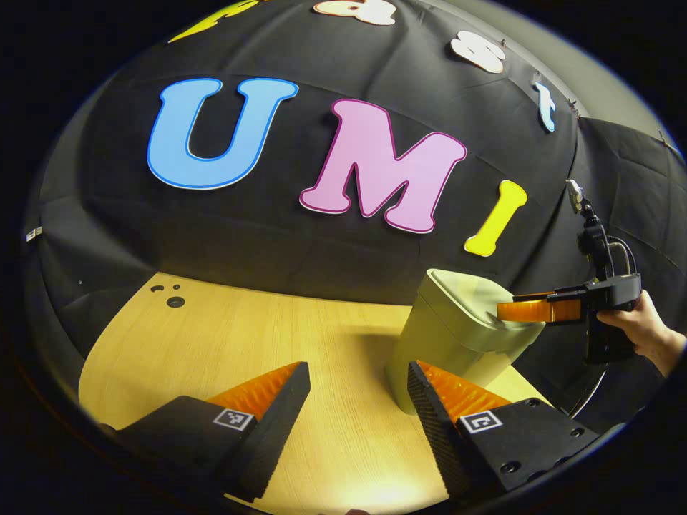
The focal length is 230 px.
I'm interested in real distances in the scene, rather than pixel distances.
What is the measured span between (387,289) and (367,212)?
29.1 centimetres

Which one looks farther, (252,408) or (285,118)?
(285,118)

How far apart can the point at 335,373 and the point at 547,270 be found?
3.063 feet

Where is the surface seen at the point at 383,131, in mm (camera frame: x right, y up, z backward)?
(85, 320, -433)

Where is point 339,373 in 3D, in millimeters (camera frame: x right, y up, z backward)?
(-12, -286, -443)

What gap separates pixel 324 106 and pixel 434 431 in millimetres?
566

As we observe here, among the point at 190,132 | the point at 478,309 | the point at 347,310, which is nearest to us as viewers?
the point at 478,309

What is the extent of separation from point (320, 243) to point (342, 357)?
1.050ft

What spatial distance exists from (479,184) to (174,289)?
944mm

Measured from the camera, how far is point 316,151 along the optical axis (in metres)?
0.443

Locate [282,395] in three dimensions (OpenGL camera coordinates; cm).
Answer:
(-3.2, -7.8, -9.3)

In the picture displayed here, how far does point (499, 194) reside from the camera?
0.557 meters

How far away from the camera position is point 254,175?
446mm

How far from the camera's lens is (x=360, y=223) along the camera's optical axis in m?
0.551

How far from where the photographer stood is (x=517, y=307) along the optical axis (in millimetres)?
217

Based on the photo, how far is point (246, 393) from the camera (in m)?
0.091

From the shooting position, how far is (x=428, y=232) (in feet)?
1.906

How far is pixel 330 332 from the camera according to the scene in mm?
576

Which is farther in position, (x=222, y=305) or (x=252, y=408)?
(x=222, y=305)

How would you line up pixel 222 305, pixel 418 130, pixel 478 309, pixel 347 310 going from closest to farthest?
pixel 478 309 → pixel 418 130 → pixel 222 305 → pixel 347 310

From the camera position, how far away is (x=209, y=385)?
0.307 m

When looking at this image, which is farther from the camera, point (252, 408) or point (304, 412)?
point (304, 412)

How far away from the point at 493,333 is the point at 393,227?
0.392 meters
